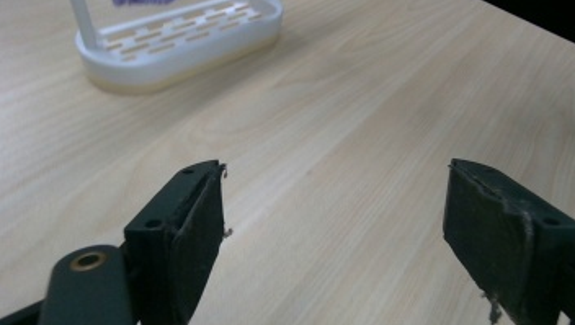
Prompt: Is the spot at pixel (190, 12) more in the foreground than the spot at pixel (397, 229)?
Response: No

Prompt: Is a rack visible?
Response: Yes

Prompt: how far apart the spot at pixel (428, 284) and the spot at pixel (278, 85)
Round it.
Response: 18 centimeters

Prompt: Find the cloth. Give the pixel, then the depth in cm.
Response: I can't find the cloth in this picture.

